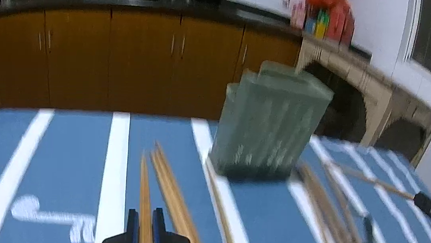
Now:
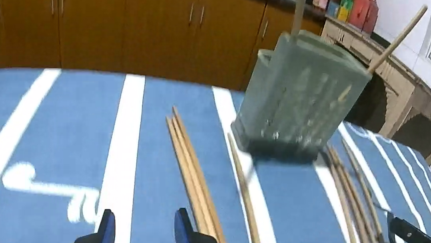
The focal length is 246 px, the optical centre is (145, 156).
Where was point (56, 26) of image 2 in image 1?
[44, 62]
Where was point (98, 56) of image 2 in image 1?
[85, 90]
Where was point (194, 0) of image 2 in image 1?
[175, 31]
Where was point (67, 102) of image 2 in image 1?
[62, 141]
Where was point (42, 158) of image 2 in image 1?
[44, 191]
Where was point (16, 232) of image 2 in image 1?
out of view
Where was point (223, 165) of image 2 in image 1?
[201, 190]
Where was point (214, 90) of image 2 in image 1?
[193, 123]
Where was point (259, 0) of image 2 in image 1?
[237, 26]
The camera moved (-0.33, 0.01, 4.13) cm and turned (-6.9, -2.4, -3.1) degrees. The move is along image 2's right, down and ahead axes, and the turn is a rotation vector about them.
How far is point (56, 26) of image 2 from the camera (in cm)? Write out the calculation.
Same point in image 1: (44, 62)
Lens distortion: too large to triangulate
Depth: about 121.2 cm
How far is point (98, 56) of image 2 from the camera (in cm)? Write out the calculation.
Same point in image 1: (85, 90)
Lens distortion: too large to triangulate
Depth: about 136.7 cm
